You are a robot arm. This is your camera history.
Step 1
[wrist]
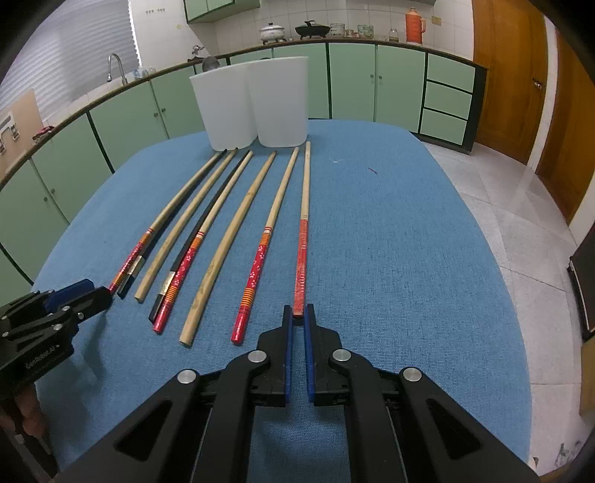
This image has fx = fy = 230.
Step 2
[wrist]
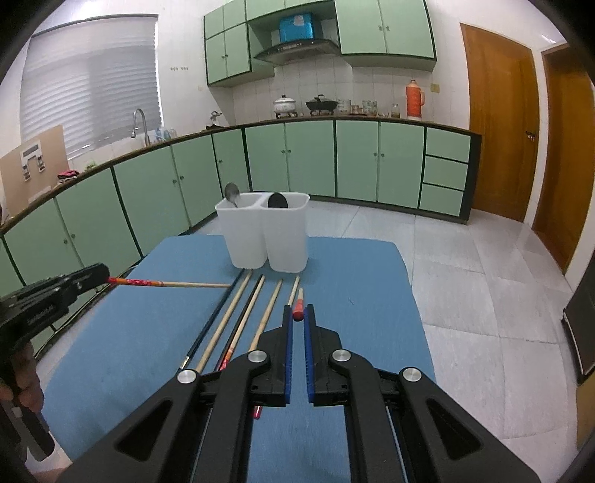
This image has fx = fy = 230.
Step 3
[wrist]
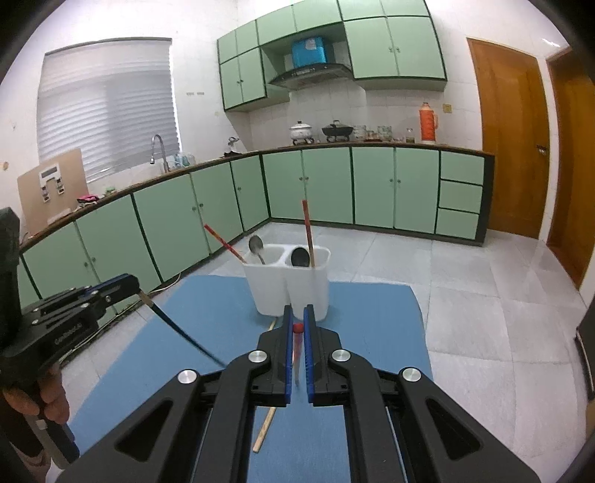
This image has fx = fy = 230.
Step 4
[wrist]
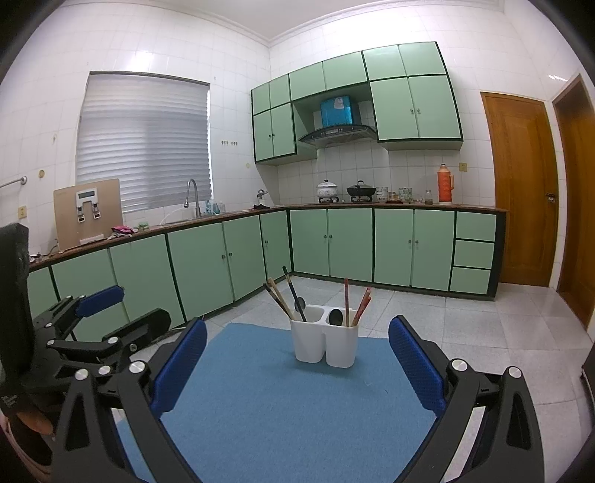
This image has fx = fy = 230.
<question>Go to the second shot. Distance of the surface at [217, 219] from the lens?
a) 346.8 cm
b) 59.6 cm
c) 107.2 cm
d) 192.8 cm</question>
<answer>d</answer>
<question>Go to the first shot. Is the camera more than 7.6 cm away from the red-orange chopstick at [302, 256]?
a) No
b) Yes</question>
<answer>b</answer>
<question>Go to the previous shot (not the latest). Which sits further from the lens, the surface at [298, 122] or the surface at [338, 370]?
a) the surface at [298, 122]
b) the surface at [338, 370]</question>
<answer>a</answer>
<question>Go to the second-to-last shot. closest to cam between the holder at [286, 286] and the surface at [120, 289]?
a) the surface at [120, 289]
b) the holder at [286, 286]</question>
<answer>a</answer>
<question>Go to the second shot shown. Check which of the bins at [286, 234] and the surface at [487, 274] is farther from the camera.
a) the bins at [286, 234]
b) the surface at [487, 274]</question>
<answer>b</answer>
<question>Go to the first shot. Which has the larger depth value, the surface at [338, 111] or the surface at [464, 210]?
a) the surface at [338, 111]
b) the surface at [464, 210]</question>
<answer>a</answer>
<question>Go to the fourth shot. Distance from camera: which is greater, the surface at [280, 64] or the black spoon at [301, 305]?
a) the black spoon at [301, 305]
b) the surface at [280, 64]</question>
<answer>b</answer>
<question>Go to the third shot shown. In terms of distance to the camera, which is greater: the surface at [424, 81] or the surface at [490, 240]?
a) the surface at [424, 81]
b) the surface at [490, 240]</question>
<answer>b</answer>
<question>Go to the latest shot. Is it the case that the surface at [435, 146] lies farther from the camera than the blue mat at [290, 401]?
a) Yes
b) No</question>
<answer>a</answer>
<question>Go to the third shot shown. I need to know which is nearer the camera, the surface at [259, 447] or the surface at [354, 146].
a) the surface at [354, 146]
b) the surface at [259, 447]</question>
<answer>b</answer>
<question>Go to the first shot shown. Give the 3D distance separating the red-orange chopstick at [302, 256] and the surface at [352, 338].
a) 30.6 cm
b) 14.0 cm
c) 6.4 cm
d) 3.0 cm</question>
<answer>c</answer>
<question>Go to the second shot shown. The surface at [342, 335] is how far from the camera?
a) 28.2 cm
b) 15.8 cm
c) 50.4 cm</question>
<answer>a</answer>
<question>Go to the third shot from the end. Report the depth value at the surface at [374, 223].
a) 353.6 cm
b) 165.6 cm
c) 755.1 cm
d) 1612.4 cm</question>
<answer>b</answer>
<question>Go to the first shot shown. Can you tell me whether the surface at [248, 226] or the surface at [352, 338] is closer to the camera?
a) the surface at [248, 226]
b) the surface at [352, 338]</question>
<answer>b</answer>
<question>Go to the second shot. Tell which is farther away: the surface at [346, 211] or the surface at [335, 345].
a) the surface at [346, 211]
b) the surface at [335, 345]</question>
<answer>a</answer>
